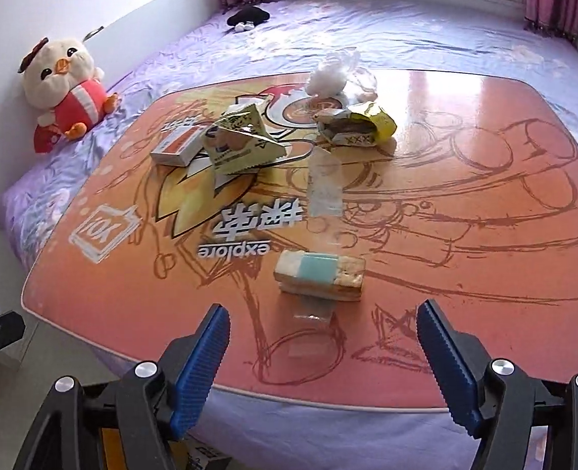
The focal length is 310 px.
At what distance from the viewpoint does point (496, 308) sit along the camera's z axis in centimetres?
14.5

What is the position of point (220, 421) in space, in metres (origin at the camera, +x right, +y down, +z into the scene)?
(-0.099, 0.251, 0.359)

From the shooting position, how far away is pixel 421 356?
14.2cm

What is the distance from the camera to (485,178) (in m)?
0.203

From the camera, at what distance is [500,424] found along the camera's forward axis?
0.155ft

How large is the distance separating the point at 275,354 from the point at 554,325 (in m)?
0.164

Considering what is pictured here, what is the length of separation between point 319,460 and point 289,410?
76 millimetres

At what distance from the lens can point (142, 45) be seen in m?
1.276

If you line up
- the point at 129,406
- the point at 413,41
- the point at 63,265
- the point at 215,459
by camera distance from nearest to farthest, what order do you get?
the point at 129,406
the point at 63,265
the point at 215,459
the point at 413,41

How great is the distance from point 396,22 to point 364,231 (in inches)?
54.36

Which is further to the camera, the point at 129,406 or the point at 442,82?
the point at 442,82

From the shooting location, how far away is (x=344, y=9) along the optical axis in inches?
50.83

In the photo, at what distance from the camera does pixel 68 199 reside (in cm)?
76.1

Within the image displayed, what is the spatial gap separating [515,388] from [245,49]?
1414 mm

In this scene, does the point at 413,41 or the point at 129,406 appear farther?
the point at 413,41

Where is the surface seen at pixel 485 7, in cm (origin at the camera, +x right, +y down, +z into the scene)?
(96.9, -118.0, 102.9)

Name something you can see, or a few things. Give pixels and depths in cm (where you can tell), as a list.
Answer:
- clear wrapper (325, 189)
- orange low table (503, 247): 16.6 cm
- teal-banded snack bar (321, 275): 16.4 cm
- small box (177, 146): 28.7 cm
- crumpled yellow wrapper (240, 141): 23.5 cm
- white plastic bag (334, 73): 29.3 cm

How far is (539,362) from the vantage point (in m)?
0.118
